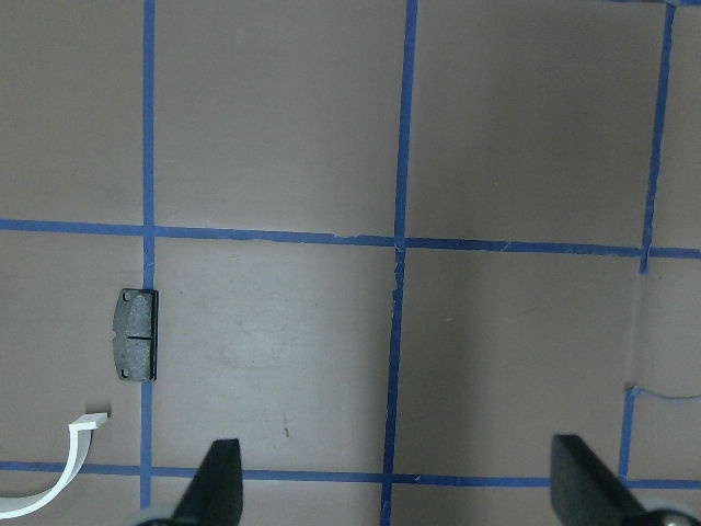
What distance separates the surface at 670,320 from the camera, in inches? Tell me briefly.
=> In camera coordinates, the surface at 670,320 has a depth of 20.5 in.
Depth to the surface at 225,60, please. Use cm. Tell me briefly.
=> The estimated depth of the surface at 225,60 from the camera is 46.4 cm.
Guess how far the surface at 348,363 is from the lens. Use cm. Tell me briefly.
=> Along the camera's viewing axis, the surface at 348,363 is 51.3 cm out.
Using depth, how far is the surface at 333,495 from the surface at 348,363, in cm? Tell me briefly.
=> A string stretched from the surface at 333,495 to the surface at 348,363 would measure 14.6 cm.
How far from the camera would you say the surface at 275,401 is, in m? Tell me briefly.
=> Looking through the camera, the surface at 275,401 is about 0.517 m away.
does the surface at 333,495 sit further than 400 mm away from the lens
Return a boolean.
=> true
